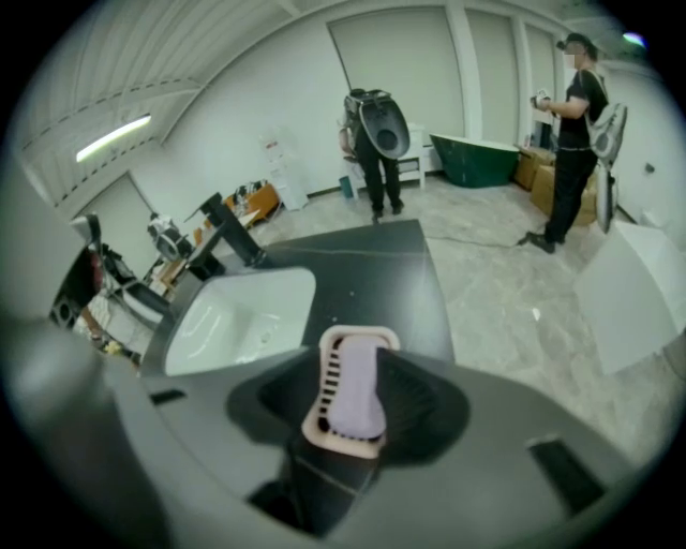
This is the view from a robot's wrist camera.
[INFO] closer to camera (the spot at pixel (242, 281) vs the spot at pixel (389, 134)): the spot at pixel (242, 281)
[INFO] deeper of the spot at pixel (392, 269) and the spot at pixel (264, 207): the spot at pixel (264, 207)
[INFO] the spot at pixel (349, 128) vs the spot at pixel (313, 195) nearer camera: the spot at pixel (349, 128)
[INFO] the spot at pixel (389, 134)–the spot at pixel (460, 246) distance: 102.9 centimetres
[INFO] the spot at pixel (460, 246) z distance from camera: 116.0 centimetres
